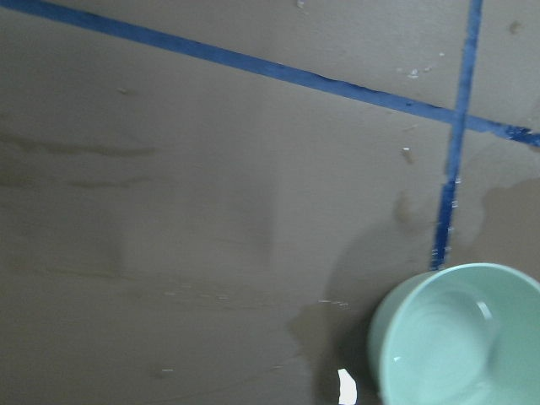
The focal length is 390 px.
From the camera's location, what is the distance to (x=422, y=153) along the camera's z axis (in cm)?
26.3

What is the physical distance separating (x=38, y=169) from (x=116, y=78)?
0.232 ft

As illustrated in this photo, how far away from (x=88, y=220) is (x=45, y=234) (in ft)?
0.083

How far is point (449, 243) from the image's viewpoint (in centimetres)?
26.5

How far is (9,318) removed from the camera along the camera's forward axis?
0.737 ft

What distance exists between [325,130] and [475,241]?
0.128m

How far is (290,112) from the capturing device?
0.251 m

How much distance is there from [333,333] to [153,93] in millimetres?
188

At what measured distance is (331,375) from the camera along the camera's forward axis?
0.822 ft

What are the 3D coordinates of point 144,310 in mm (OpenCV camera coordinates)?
(-75, 63, 236)

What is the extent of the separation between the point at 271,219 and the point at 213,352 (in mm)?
89

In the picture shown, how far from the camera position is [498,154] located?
27.2cm

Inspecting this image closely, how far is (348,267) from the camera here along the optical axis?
254mm

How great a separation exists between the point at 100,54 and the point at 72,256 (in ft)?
0.398

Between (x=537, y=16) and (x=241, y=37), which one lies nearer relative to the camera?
(x=241, y=37)

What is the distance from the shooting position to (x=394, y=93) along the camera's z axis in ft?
0.858

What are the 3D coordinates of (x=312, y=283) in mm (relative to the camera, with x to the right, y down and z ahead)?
(27, 50, 251)

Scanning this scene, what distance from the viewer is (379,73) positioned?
26.0 centimetres

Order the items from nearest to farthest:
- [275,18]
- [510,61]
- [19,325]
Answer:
[19,325]
[275,18]
[510,61]

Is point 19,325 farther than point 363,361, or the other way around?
point 363,361

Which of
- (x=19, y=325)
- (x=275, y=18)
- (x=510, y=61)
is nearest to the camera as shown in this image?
(x=19, y=325)

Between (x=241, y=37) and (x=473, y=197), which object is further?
(x=473, y=197)

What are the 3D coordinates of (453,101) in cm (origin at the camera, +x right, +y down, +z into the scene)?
(12.5, -7.0, 26.8)
